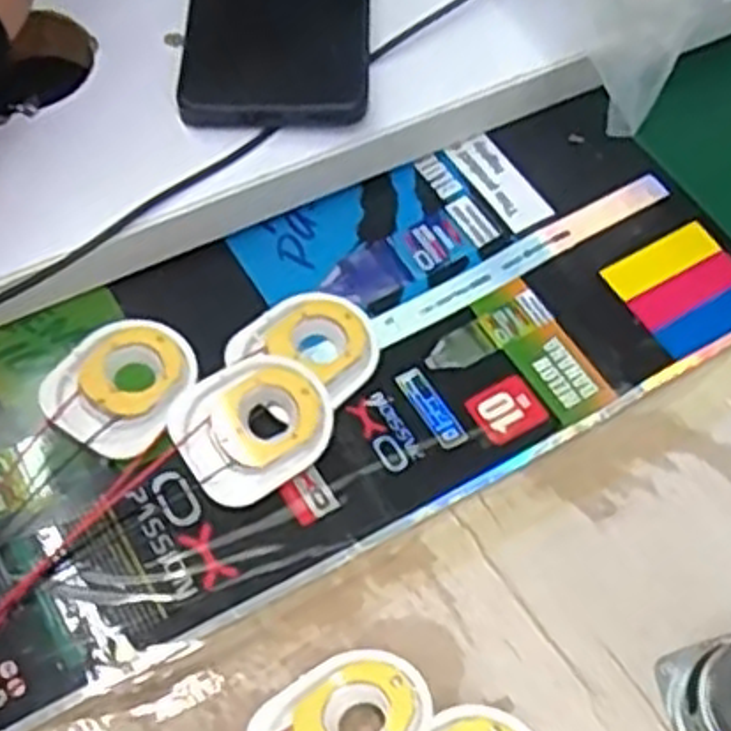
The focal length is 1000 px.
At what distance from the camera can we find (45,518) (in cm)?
35.4

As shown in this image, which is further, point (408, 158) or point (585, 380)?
point (408, 158)

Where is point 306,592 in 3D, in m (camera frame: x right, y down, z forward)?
(-0.021, 0.080, 0.347)

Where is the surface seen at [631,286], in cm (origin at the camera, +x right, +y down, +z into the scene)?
(11.0, -3.2, 41.9)

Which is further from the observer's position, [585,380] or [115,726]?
[585,380]

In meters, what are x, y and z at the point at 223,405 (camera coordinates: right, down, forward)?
(-0.053, 0.015, 0.371)

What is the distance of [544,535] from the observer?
1.197 ft

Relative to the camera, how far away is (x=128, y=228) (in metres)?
0.394

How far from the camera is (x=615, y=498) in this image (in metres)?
0.374

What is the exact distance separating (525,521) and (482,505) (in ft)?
0.054

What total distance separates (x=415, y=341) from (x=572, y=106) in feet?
0.467

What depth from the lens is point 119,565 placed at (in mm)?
346

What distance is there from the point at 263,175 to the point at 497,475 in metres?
0.155

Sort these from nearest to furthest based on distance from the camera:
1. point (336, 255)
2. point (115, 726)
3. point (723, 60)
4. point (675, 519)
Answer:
1. point (115, 726)
2. point (675, 519)
3. point (336, 255)
4. point (723, 60)

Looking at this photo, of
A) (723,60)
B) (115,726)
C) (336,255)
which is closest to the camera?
(115,726)

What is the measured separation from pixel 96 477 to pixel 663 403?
0.718ft

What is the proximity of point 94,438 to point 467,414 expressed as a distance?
5.62 inches

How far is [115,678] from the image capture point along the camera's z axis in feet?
1.061

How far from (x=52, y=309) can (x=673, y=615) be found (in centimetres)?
26.4

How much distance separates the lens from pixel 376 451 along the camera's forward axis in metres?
0.380

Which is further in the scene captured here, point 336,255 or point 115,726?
point 336,255

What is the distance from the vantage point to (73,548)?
0.345m

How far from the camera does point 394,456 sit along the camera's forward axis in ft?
1.243
